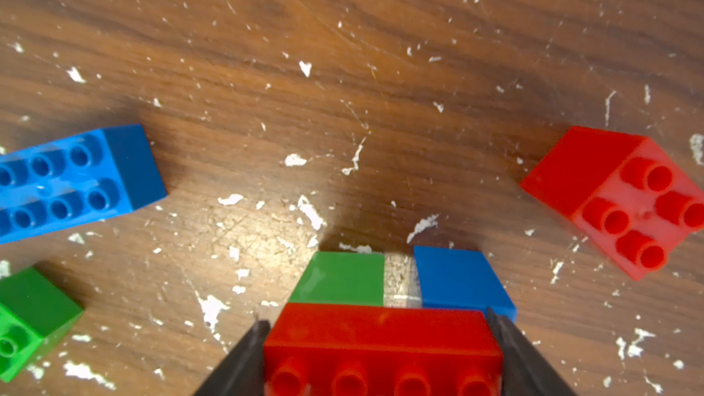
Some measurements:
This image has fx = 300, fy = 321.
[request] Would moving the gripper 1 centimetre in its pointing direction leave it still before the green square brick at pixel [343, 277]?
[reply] Yes
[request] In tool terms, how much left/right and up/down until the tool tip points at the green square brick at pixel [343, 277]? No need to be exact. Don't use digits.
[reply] Left: one centimetre / up: zero centimetres
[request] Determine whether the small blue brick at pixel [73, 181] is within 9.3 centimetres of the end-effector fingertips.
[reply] No
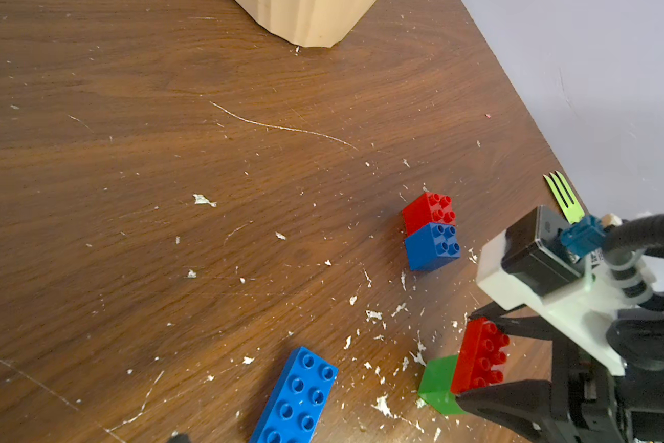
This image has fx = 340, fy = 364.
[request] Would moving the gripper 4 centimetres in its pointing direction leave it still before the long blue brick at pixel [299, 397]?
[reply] Yes
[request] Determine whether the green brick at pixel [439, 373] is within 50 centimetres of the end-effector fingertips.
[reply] Yes
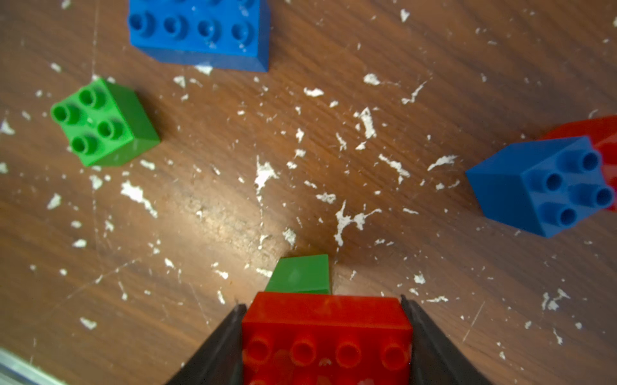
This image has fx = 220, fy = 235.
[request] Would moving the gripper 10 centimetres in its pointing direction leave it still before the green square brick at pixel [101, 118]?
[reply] No
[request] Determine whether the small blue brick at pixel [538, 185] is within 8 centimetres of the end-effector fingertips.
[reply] No
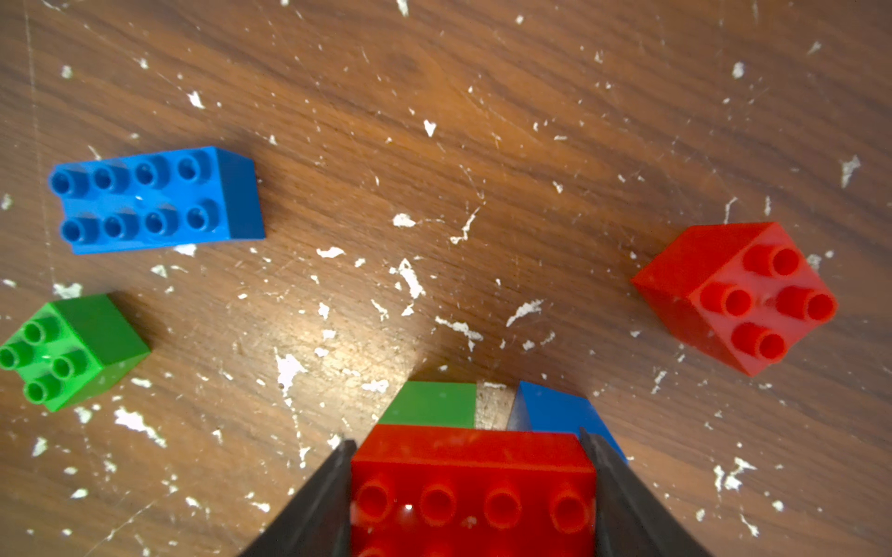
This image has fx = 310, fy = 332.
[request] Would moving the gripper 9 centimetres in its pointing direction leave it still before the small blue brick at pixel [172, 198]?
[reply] No
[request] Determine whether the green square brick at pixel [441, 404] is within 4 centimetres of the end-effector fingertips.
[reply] Yes
